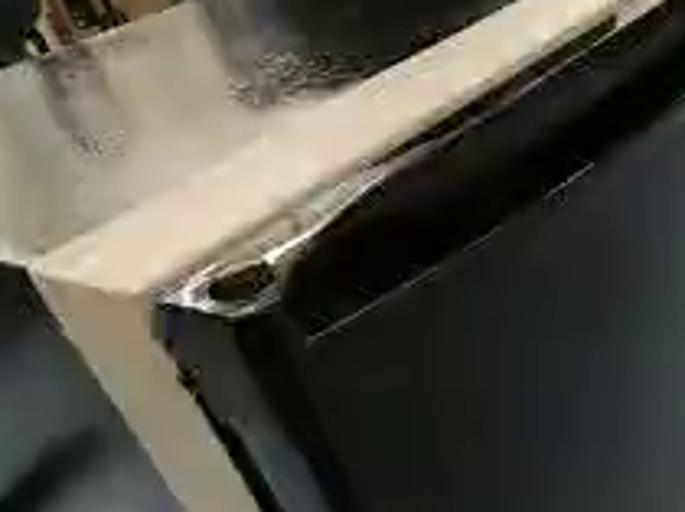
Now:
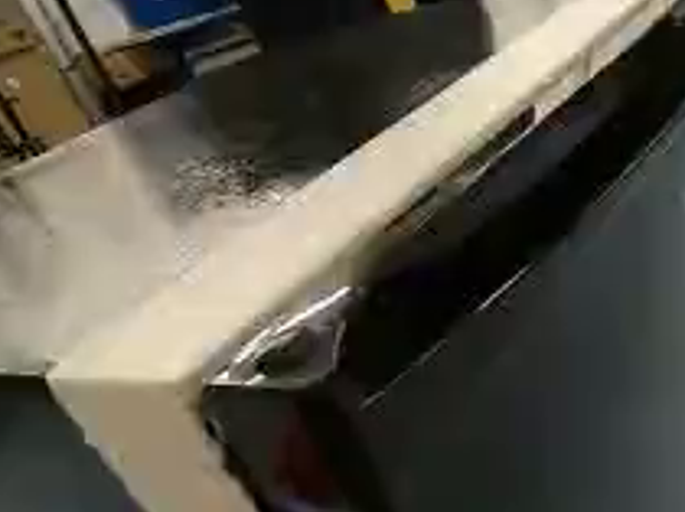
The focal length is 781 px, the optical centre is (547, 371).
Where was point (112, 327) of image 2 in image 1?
[99, 230]
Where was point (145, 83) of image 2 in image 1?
out of view
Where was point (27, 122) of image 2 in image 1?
out of view
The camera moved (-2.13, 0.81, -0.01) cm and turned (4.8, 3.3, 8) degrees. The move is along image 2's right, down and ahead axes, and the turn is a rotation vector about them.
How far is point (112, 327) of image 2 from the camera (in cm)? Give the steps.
Match in image 1: (99, 230)
Lens distortion: small
Corrected for the turn = (99, 230) rotated by (-4.8, -3.3, -8) degrees = (30, 361)
Shift in x = 30 - 112 = -82 px
Pixels from centre = 30 - 547 = -517 px
Depth = (focal length * move right - pixels from centre * move ahead) / shift = (781 * (-2.13) - (-517) * (-0.01)) / (-82) = (-1663.53 - 5.17) / (-82) = -1668.7 / (-82) = 20.4 cm
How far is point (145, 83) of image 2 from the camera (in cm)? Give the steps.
Match in image 1: out of view, so can't triangulate
Depth by eye: about 457.1 cm
